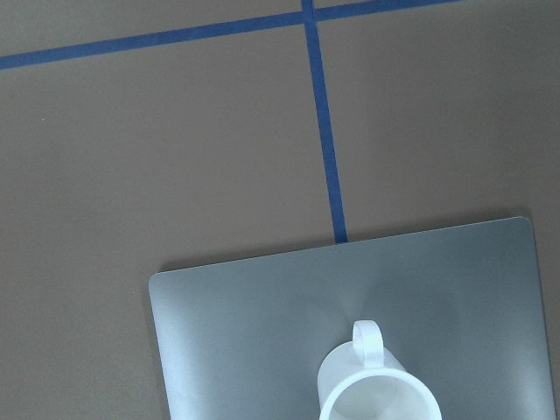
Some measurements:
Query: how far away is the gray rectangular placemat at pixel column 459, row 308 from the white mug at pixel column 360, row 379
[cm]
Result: Approx. 9.7 cm
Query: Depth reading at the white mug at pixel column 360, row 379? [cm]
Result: Approx. 30.2 cm
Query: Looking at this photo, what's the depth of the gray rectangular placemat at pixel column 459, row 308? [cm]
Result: Approx. 32.0 cm
